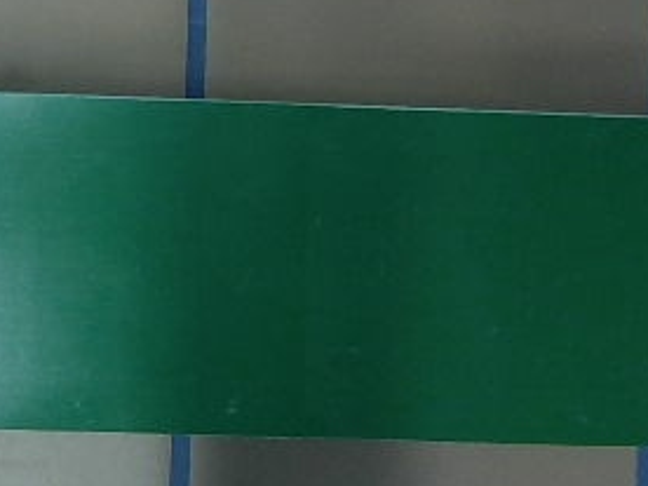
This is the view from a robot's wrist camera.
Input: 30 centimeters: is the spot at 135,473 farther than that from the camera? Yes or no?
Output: yes
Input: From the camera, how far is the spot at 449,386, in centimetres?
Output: 51.0 centimeters
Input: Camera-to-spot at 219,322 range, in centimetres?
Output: 49.3 centimeters
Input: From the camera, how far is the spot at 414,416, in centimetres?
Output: 50.9 centimeters
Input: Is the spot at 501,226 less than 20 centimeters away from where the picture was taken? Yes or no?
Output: no
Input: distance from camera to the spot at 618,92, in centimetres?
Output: 58.7 centimeters
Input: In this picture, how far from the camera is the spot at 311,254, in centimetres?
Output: 49.7 centimeters
